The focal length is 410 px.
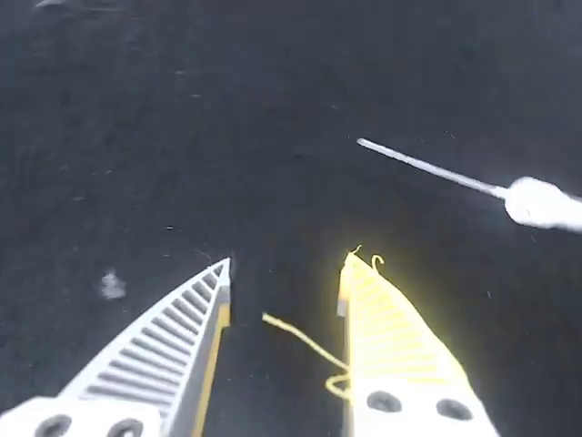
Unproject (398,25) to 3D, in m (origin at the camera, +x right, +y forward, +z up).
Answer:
(0.074, 0.259, 0.117)

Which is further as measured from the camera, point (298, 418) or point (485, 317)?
point (485, 317)

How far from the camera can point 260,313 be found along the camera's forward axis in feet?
0.621

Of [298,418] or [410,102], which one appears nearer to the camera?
[298,418]

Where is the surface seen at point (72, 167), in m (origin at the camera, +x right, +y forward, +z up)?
(-0.097, 0.194, 0.021)

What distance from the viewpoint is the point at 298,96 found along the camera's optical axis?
0.228 m

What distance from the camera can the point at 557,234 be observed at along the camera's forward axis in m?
0.232

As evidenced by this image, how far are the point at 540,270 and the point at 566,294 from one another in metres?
0.018

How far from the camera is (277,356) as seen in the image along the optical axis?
0.608 ft

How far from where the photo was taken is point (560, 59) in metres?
0.277

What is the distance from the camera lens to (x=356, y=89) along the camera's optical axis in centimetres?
23.8

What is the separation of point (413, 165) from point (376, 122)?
3.1 centimetres

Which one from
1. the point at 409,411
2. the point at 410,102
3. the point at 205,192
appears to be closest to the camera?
the point at 409,411

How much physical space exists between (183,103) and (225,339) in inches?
4.69

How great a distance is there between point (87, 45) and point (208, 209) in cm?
10.8

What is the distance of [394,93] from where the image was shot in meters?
0.242

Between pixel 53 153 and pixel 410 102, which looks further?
pixel 410 102

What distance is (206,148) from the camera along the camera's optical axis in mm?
208

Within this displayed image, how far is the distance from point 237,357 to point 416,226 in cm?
11.2

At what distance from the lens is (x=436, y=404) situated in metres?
0.075

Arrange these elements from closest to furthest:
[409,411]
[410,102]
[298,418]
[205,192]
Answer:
[409,411]
[298,418]
[205,192]
[410,102]

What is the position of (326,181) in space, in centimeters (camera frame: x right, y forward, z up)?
(2.4, 21.6, 1.6)

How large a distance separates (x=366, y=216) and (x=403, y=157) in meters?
0.043
